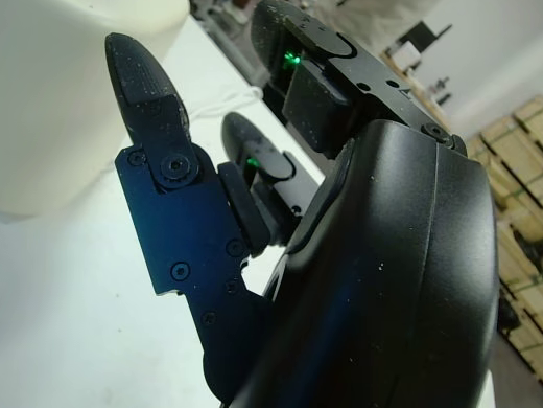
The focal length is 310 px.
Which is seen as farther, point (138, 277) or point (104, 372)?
point (138, 277)

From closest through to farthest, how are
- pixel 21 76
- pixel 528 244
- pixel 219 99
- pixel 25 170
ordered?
pixel 21 76, pixel 25 170, pixel 219 99, pixel 528 244

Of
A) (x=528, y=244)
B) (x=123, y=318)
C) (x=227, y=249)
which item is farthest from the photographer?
(x=528, y=244)

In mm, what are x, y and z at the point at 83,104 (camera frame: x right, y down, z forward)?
(-95, -50, 157)

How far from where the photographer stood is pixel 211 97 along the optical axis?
47.7 cm

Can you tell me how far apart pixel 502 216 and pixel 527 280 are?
0.589m

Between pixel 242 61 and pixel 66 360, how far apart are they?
2.578 metres

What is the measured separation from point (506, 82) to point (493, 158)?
34.41 inches

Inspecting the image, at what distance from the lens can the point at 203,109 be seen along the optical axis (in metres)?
0.448

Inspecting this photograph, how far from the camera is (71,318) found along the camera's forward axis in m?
0.204

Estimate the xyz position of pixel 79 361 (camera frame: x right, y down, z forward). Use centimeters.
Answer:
(-11.7, 9.6, 19.5)

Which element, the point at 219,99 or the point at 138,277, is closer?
the point at 138,277

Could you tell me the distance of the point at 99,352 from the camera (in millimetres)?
205

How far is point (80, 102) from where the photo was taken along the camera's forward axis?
0.155 meters

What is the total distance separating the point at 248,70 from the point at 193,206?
258.8 cm

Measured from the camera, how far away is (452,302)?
0.055 meters

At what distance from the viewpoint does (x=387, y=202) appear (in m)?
0.062

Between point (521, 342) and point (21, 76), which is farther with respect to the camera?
point (521, 342)

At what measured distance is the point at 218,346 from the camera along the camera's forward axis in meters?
0.069

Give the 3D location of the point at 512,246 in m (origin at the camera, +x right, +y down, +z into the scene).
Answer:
(1.987, 0.349, 2.572)

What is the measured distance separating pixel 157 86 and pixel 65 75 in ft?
0.291

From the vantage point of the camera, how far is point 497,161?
2.458m

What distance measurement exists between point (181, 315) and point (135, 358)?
0.047 meters
